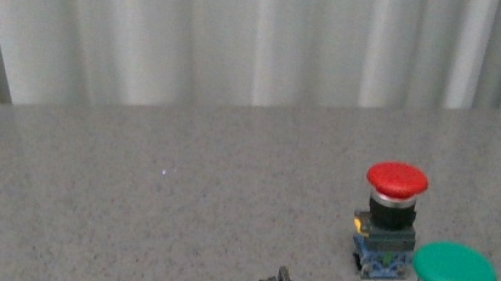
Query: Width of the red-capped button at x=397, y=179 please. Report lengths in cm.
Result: 3.7 centimeters
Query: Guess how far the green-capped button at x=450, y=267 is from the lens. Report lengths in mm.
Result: 234 millimeters
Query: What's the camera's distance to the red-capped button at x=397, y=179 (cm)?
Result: 31.0 centimeters
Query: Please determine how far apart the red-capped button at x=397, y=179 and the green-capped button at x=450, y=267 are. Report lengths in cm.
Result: 8.7 centimeters
